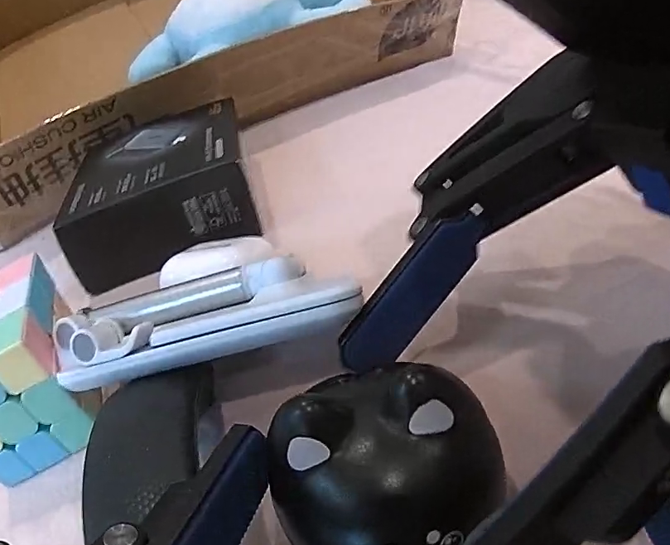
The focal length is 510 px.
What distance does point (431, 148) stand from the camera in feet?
0.905

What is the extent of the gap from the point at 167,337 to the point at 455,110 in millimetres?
232

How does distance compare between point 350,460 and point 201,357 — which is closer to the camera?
point 350,460

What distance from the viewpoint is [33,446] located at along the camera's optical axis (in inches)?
5.94

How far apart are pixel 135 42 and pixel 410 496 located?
1.517 ft

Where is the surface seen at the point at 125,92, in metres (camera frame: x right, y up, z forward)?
(-0.128, 0.104, 0.270)

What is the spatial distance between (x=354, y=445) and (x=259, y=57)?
0.262 meters

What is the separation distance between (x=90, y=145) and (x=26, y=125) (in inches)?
5.66

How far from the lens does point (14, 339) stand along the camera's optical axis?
13.1 cm

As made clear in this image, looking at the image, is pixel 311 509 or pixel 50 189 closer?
pixel 311 509

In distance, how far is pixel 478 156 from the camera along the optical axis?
14.5 centimetres

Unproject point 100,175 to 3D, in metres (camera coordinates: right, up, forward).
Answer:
(-0.121, 0.049, 0.236)

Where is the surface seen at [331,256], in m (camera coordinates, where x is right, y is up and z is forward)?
(-0.002, 0.007, 0.230)

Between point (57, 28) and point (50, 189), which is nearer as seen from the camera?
point (50, 189)

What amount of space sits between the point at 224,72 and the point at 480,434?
26.5cm

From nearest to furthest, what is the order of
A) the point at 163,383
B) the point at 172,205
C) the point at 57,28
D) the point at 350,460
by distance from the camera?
the point at 350,460
the point at 163,383
the point at 172,205
the point at 57,28

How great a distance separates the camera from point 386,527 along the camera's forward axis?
10.0 centimetres

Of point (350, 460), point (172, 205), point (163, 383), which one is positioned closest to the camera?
point (350, 460)

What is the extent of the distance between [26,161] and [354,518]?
0.278 m

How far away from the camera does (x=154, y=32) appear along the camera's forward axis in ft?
1.402

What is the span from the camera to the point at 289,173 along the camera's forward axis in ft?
0.921

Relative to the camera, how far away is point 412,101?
31.6cm

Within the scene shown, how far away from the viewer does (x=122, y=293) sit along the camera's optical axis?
234 millimetres
